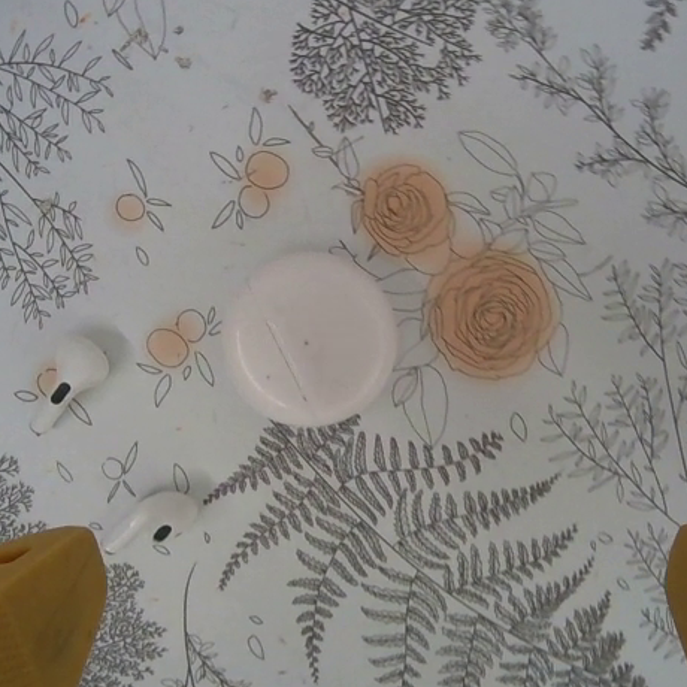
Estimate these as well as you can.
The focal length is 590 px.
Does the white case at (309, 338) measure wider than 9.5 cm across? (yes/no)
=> No
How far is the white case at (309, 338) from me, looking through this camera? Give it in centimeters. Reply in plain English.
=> The estimated depth of the white case at (309, 338) from the camera is 16.9 cm.
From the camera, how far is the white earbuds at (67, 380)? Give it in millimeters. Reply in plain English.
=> In this image, the depth of the white earbuds at (67, 380) is roughly 166 mm.
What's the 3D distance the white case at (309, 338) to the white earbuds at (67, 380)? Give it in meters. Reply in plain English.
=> Measured point to point, the white case at (309, 338) and the white earbuds at (67, 380) are 0.069 m apart.
